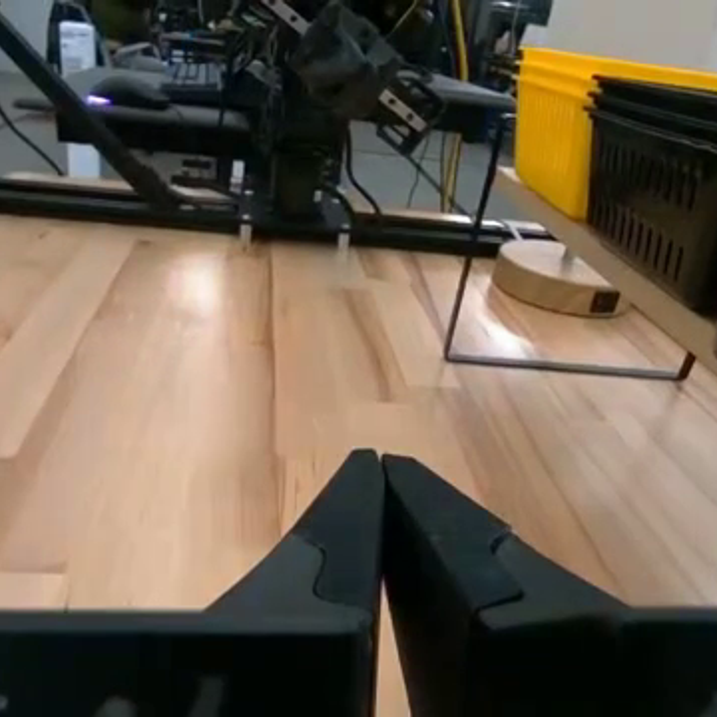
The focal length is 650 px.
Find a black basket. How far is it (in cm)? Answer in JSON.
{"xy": [672, 180], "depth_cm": 22.4}
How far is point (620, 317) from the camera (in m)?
0.64
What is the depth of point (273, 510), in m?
0.33
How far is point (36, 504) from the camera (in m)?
0.31
